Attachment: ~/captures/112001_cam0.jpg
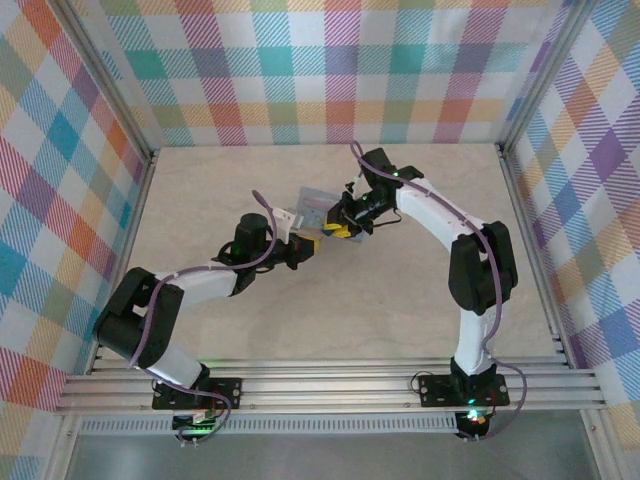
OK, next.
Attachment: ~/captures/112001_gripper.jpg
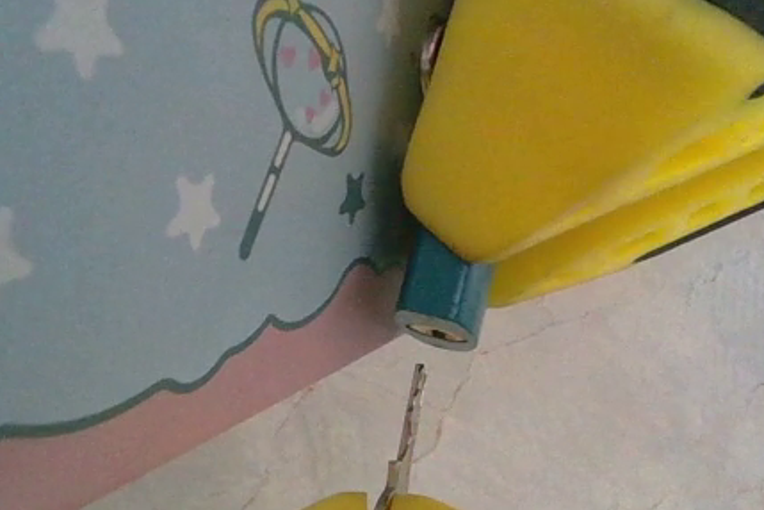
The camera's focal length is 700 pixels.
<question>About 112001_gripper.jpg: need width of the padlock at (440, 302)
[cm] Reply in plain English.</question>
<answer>Edge to edge, the padlock at (440, 302) spans 1.1 cm.</answer>
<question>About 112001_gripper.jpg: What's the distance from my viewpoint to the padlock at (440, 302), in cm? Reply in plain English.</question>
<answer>The camera is separated from the padlock at (440, 302) by 8.6 cm.</answer>
